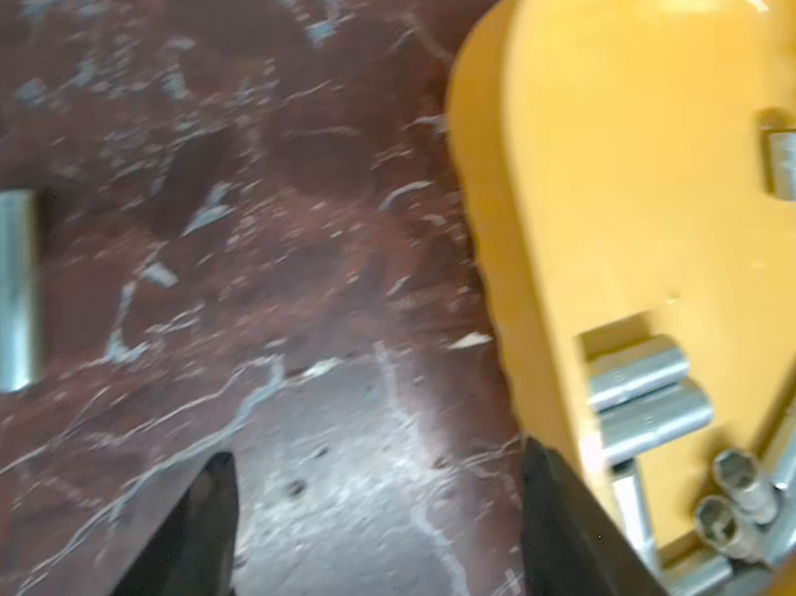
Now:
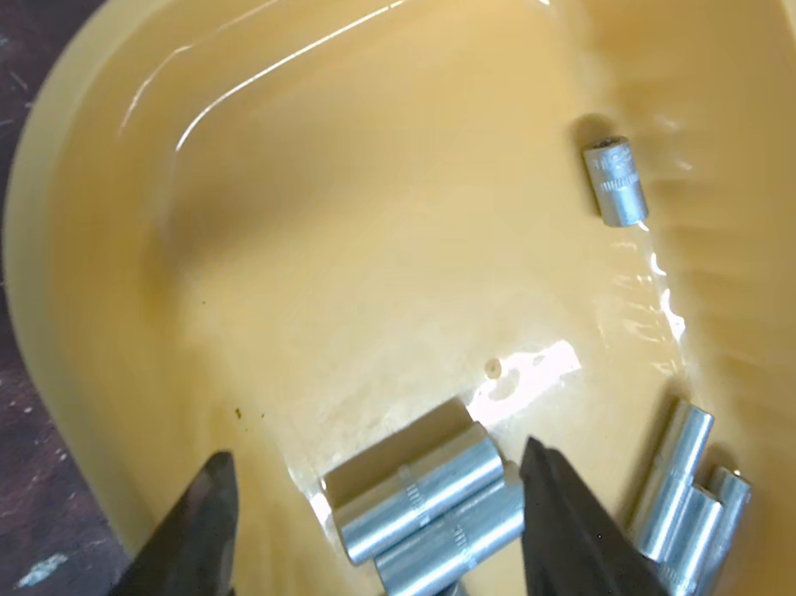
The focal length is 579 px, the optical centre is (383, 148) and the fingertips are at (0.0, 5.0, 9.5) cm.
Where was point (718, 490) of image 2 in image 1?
out of view
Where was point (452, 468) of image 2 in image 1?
[649, 363]
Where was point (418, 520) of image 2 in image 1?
[618, 397]
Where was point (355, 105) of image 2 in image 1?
[594, 60]
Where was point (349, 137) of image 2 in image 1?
[586, 83]
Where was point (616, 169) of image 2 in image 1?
out of view
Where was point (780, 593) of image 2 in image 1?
out of view
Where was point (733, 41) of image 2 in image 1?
out of view
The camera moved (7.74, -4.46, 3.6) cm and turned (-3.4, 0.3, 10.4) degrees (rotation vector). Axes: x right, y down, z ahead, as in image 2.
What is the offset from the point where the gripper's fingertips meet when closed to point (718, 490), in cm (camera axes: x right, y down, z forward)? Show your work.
In image 1: out of view, so can't triangulate
Depth ≈ 19.2 cm
Right of the camera ≈ 11.1 cm
Down from the camera ≈ 10.6 cm
From the fingertips = (right, down, depth) - fingertips = (11.1, 10.6, 19.2) - (0.0, 5.0, 9.5) = (11.1, 5.6, 9.7) cm
Between the fingers? no
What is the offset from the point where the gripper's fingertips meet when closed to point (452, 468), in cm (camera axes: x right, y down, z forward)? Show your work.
In image 1: (649, 363)
Lens distortion: small
With the camera's turn undone = (649, 363) rotated by (3.4, -0.3, -10.4) degrees = (671, 275)
Disparity in x = 671 - 452 = 219 px
Pixels from centre = 671 - 383 = 288 px
Depth = (focal length · move right - pixels from centre · move ahead) / disparity = (579 · 7.74 - 288 · 3.6) / 219 = (4481.46 - 1036.8) / 219 = 3444.66 / 219 = 15.7 cm
Right of the camera ≈ 1.9 cm
Down from the camera ≈ 8.1 cm
From the fingertips = (right, down, depth) - fingertips = (1.9, 8.1, 15.7) - (0.0, 5.0, 9.5) = (1.9, 3.1, 6.2) cm
Between the fingers? no
